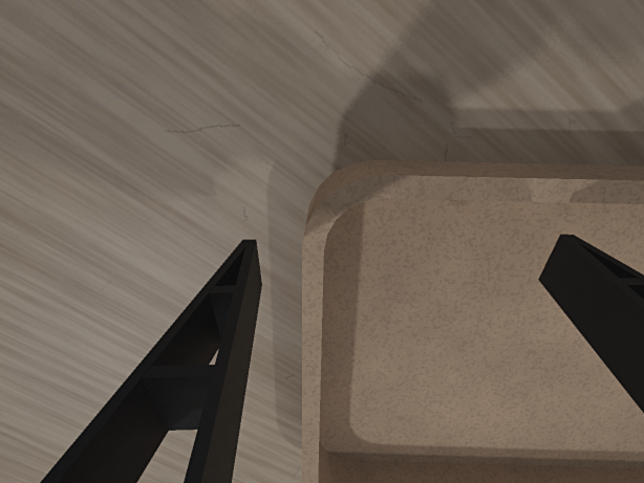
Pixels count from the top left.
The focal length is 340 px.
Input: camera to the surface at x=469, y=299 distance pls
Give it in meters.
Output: The estimated depth of the surface at x=469, y=299 from the camera is 0.154 m.
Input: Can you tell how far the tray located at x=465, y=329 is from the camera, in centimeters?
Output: The tray located at x=465, y=329 sits 16.0 cm from the camera.
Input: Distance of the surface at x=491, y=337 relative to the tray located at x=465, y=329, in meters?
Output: The real-world distance between the tray located at x=465, y=329 and the surface at x=491, y=337 is approximately 0.014 m.
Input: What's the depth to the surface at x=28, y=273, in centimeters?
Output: The surface at x=28, y=273 appears at a camera distance of 15.5 cm.
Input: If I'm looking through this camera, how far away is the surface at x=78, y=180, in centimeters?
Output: The camera is separated from the surface at x=78, y=180 by 13.8 cm.
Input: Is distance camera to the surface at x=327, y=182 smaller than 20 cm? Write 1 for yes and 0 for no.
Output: 1
